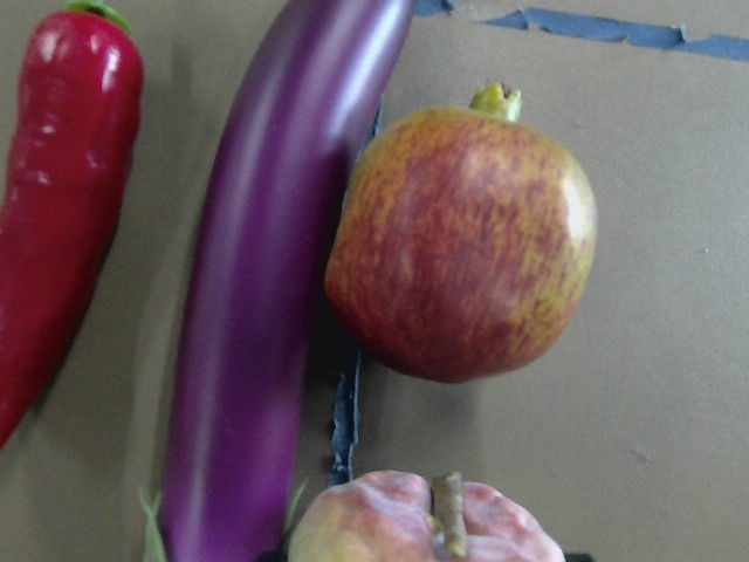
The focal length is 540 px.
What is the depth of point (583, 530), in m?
0.191
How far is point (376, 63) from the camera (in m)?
0.175
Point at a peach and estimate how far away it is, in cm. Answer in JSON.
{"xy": [426, 521], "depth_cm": 12.8}
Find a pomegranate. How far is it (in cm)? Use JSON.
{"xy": [462, 239], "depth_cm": 12.3}
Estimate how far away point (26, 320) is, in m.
0.158
